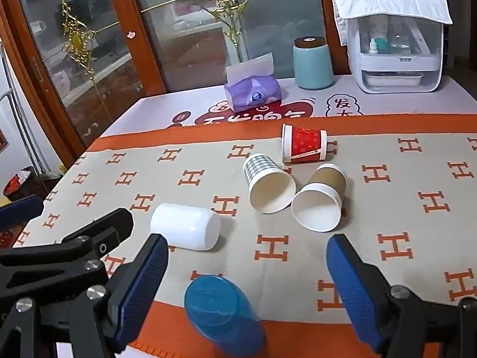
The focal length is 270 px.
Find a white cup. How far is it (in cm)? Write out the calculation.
Position in the image: (185, 227)
Opposite edges: (181, 247), (188, 206)
Apparent size = sqrt((188 - 181)^2 + (247 - 206)^2) = 42 px
Real size: about 6.1 cm
Depth = focal length * real size / apparent size = 270 * 6.1 / 42 = 39.2 cm
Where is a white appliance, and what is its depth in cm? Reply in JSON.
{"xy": [389, 22], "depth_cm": 53.1}
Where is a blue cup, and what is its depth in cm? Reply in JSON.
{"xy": [218, 309], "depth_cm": 21.4}
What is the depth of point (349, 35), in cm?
60.5
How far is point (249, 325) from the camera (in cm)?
22.1
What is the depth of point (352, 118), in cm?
57.6
